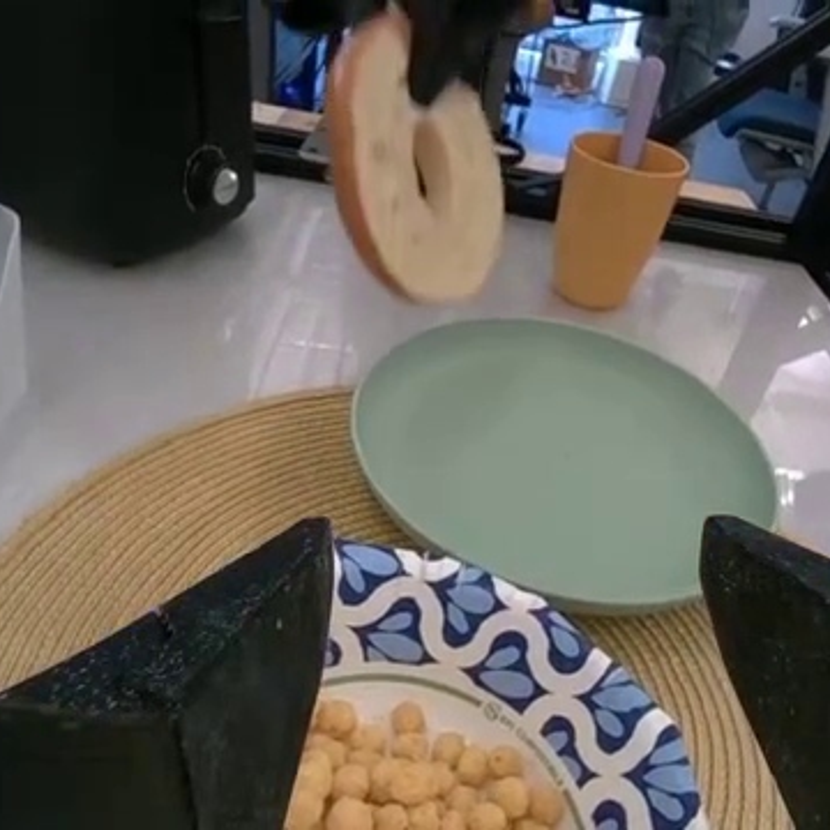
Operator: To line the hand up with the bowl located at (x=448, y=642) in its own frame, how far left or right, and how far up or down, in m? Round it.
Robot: left 0.01 / down 0.10
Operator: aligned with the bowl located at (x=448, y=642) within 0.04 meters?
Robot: no
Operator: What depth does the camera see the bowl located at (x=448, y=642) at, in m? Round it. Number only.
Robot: 0.25
